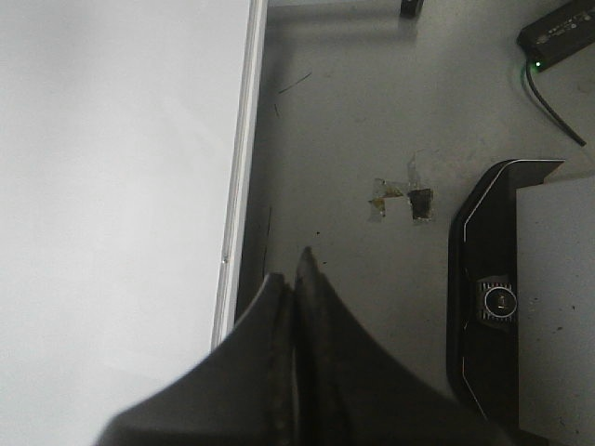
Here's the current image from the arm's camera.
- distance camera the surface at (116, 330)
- It's roughly 11.3 inches from the lens.
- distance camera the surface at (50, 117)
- It's roughly 12.1 inches from the lens.
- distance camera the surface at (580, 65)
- It's roughly 37.7 inches from the lens.
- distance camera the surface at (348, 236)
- It's roughly 39.2 inches from the lens.
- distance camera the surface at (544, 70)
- It's roughly 38.4 inches from the lens.
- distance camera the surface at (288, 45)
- It's roughly 44.0 inches from the lens.
